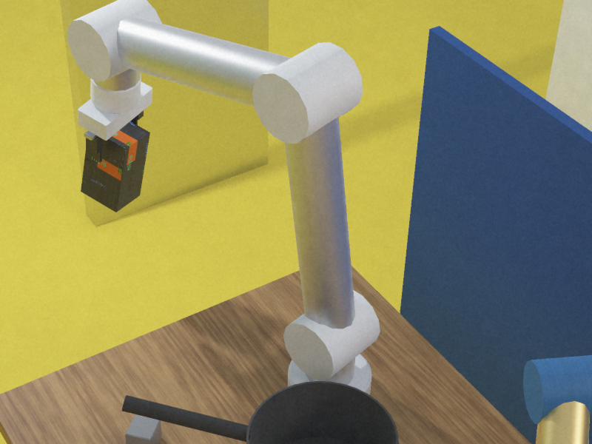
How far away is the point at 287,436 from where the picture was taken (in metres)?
1.64

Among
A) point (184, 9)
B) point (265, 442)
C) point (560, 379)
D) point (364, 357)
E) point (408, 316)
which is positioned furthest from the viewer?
point (184, 9)

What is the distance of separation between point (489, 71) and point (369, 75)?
2.27 m

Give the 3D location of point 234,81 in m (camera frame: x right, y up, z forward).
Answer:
(-0.078, 0.180, 1.488)

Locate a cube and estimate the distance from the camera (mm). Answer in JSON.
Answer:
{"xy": [143, 431], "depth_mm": 1620}

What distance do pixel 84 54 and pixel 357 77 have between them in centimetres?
44.2

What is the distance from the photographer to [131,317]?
3.03 m

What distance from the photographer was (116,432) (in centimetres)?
166.7

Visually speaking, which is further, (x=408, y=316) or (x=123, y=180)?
(x=408, y=316)

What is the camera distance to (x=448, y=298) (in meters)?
2.04

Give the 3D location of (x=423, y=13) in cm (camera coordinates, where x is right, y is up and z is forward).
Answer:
(47.5, 77.5, 431.3)

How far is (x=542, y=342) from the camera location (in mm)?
1835

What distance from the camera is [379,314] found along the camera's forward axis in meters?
1.87

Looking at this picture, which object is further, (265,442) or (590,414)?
(265,442)

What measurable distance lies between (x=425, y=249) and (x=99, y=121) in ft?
2.10

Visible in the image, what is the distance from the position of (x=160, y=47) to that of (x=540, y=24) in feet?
9.67

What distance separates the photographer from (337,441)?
165.7 cm

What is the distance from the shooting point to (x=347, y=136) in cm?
368.9
